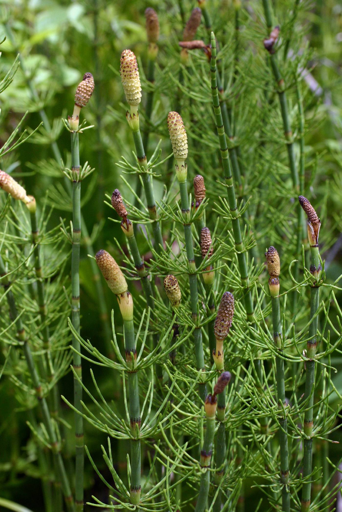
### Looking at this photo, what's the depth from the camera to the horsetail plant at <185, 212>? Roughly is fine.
about 34 centimeters

